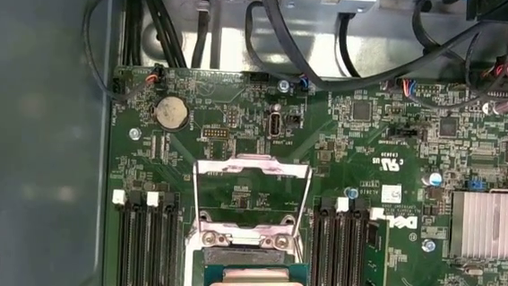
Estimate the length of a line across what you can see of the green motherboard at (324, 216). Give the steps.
Actual size ≈ 22.6 cm
Endpoints: (106, 213), (451, 219)
Size in the image = sqrt((451 - 106)^2 + (219 - 213)^2) = 345 px
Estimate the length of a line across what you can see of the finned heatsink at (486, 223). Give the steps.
Actual size ≈ 4.1 cm
Endpoints: (486, 258), (487, 192)
Size in the image = sqrt((487 - 486)^2 + (258 - 192)^2) = 66 px
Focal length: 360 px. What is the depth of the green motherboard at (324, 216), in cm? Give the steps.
Distance = focal length * actual size / size in the image = 360 * 22.6 / 345 = 23.6 cm
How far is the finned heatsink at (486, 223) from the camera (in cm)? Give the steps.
Distance = focal length * actual size / size in the image = 360 * 4.1 / 66 = 22.4 cm
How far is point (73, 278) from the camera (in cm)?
19.2
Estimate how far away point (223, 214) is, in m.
0.231
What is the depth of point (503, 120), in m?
0.233
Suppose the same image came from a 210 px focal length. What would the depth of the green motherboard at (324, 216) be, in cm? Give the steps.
Distance = focal length * actual size / size in the image = 210 * 22.6 / 345 = 13.8 cm
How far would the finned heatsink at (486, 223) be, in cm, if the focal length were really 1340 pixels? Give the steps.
Distance = focal length * actual size / size in the image = 1340 * 4.1 / 66 = 83.2 cm
